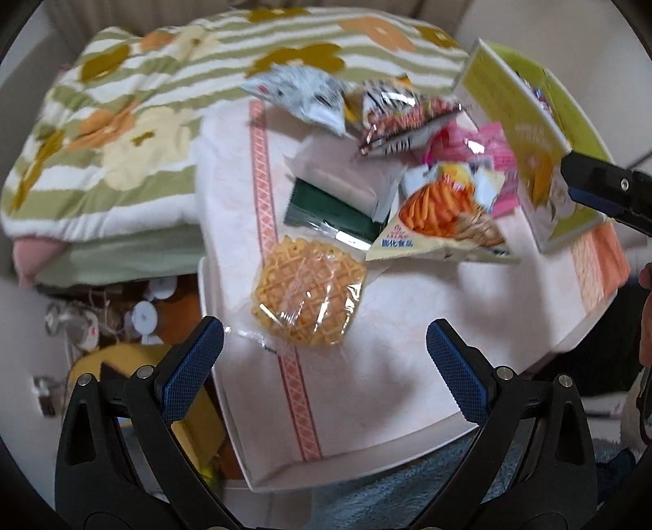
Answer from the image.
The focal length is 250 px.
Q: From this vantage point, how far off is the table seen at (407, 387) in millimeters? No need to be exact. Number only.
A: 203
Q: What is the depth value of the point at (385, 135) in millimeters? No need to be exact. Number only.
A: 203
Q: Which sits in front relative to the camera, the point at (302, 330) or the point at (408, 310)?
A: point at (302, 330)
